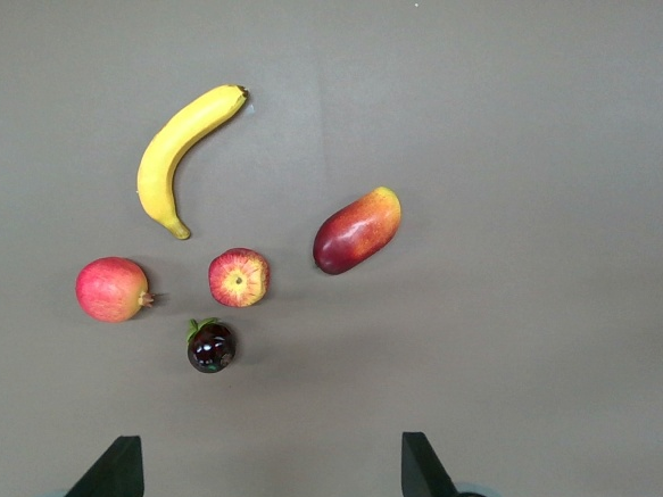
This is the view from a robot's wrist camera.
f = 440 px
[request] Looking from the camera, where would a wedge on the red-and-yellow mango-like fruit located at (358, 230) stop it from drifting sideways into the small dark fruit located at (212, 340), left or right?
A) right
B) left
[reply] B)
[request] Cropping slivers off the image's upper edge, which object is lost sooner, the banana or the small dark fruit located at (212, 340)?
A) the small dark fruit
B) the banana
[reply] B)
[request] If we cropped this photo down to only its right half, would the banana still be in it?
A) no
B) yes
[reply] A)
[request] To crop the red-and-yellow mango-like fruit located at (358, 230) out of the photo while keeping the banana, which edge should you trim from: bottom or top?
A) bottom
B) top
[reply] A)
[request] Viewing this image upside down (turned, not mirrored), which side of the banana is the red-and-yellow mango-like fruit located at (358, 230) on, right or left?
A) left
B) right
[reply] A)
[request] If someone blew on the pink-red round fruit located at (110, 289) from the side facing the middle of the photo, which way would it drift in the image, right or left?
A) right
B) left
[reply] B)
